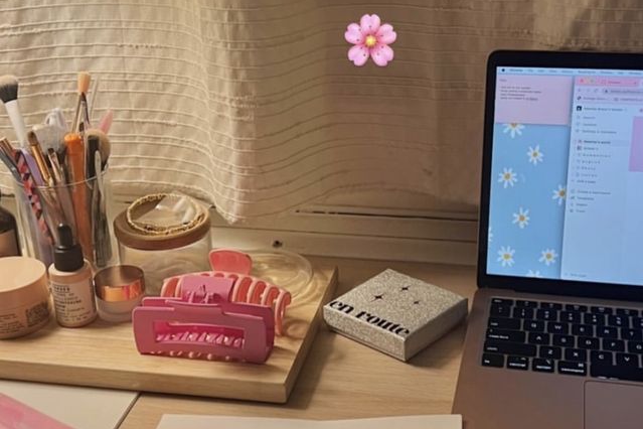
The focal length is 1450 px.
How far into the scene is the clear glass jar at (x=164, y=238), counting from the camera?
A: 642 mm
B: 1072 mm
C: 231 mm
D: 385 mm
B
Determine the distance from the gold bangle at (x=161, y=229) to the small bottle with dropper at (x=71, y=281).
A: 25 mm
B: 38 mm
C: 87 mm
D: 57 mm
C
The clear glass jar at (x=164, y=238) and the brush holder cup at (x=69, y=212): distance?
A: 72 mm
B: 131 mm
A
